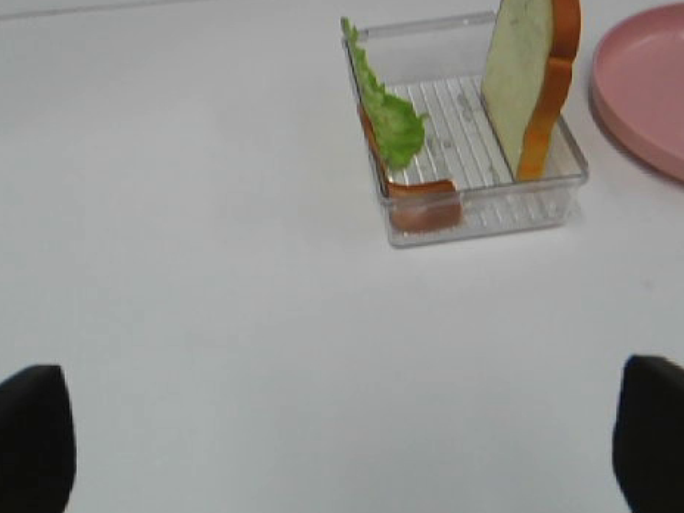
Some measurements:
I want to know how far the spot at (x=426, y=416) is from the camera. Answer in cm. 41.0
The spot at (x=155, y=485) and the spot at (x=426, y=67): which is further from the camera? spot at (x=426, y=67)
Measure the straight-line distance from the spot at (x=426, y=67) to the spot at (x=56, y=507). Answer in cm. 52.5
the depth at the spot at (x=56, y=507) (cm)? 11.6
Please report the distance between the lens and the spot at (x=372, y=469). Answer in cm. 39.3
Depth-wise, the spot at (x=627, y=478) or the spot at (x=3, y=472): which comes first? spot at (x=3, y=472)
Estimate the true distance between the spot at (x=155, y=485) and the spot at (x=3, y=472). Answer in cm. 31.2
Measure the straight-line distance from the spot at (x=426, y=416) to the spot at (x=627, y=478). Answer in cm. 29.5
